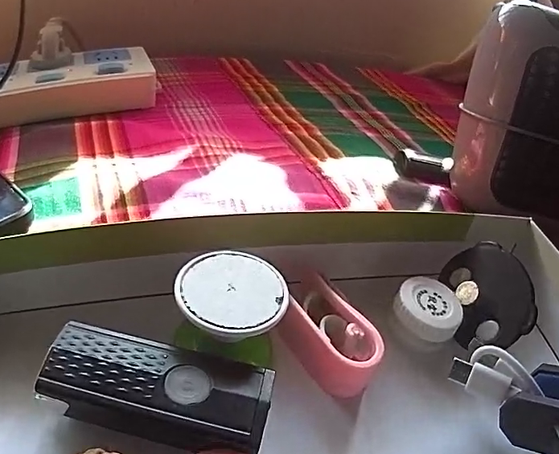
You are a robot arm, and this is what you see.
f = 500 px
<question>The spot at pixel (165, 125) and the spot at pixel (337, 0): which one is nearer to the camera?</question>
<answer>spot at pixel (165, 125)</answer>
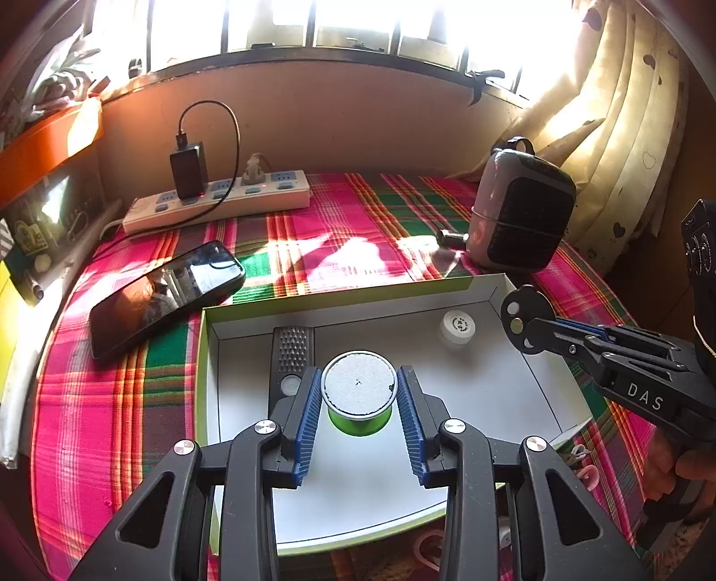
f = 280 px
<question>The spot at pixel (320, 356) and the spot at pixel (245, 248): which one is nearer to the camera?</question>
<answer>spot at pixel (320, 356)</answer>
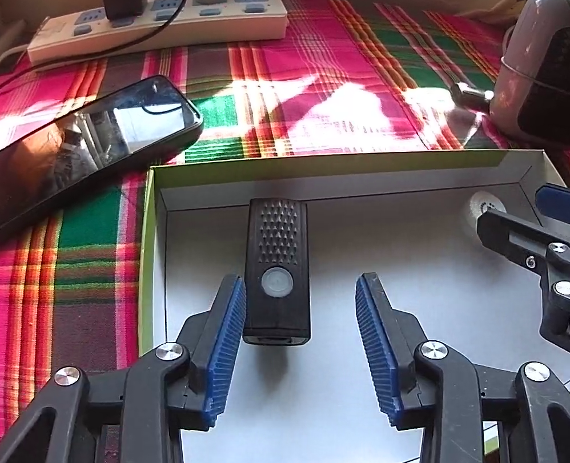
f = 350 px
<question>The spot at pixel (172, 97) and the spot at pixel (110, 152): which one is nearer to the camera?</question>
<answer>spot at pixel (110, 152)</answer>
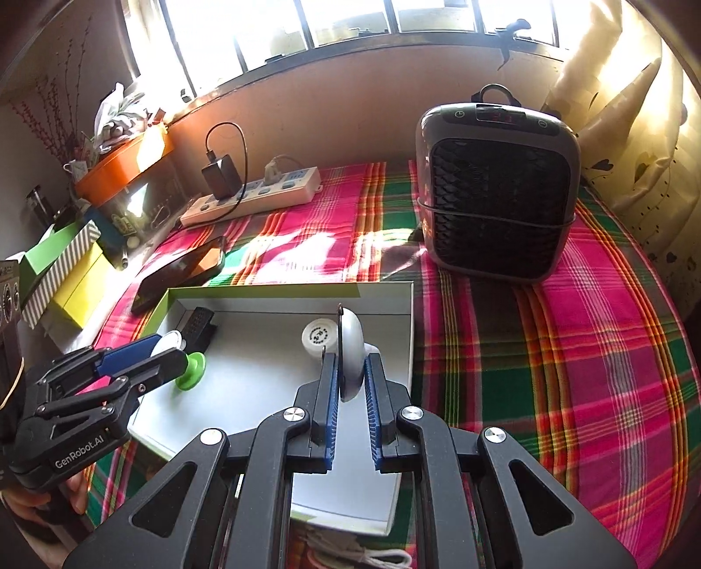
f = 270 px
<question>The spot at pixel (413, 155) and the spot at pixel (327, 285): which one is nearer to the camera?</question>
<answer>spot at pixel (327, 285)</answer>
